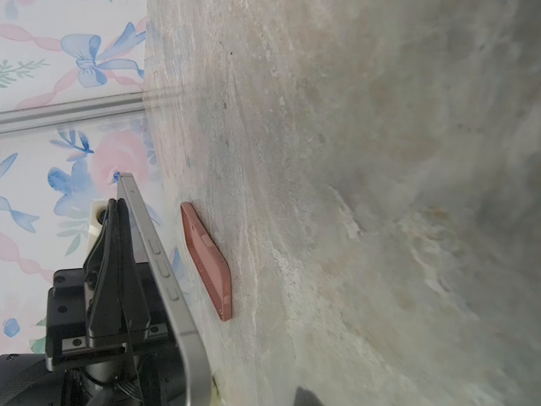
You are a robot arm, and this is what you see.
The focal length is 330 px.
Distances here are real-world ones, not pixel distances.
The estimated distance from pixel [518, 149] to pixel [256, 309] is 0.222 m.
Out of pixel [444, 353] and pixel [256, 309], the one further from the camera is pixel [256, 309].
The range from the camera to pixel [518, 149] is 0.091 m.
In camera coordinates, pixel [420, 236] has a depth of 0.119 m.
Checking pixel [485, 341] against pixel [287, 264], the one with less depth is pixel [485, 341].
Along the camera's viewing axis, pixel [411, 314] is 0.128 m out.
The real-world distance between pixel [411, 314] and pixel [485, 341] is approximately 0.024 m.
